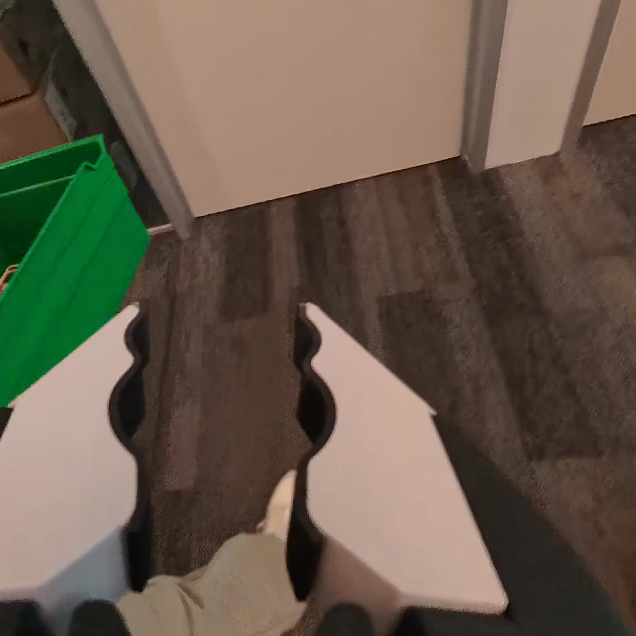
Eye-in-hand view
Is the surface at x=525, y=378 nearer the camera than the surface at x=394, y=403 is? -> no
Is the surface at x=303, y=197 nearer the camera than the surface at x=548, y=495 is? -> no
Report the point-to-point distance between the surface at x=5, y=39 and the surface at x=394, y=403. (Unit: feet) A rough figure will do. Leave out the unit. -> 6
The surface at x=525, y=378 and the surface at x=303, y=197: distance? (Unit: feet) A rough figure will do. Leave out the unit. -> 3
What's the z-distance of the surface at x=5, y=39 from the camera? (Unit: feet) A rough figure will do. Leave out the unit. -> 4
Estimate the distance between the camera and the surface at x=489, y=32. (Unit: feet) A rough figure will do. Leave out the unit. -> 4
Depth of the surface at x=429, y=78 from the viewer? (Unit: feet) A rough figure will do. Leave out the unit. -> 5
